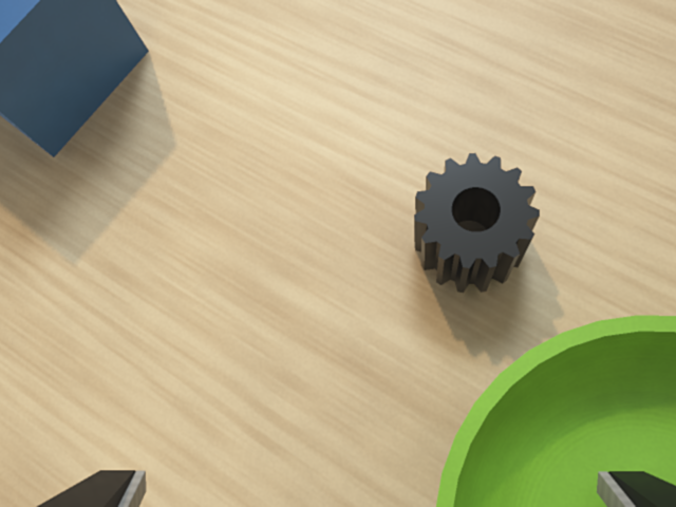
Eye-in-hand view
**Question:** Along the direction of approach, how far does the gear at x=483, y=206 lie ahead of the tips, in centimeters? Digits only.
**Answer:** 3.0

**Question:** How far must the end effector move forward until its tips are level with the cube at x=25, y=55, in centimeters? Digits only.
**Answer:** 4.0

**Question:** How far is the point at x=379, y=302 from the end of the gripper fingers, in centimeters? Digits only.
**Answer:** 4.2

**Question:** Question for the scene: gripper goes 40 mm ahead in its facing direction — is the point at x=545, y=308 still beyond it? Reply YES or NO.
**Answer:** NO

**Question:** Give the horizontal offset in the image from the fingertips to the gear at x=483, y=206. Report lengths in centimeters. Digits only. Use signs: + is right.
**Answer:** 2.6

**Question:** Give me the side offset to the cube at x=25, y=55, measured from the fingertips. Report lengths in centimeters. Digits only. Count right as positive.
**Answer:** -7.4

